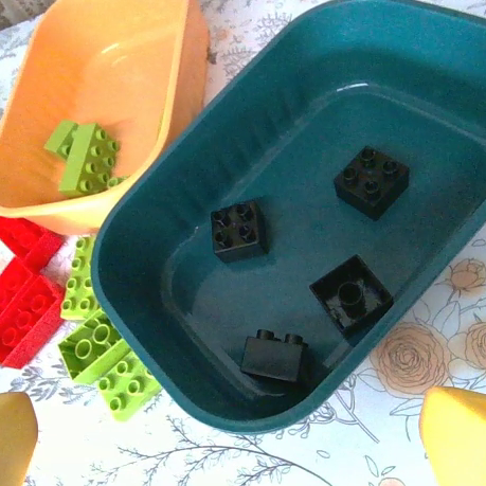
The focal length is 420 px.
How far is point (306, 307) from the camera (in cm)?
24.8
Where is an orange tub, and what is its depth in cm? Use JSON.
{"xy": [118, 64], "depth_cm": 41.5}
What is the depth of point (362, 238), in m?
0.252
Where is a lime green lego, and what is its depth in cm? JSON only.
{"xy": [129, 385], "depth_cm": 26.0}
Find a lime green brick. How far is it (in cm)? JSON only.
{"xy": [79, 304], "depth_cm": 28.8}
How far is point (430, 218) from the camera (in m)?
0.242
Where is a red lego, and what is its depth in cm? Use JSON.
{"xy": [35, 244], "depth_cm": 32.6}
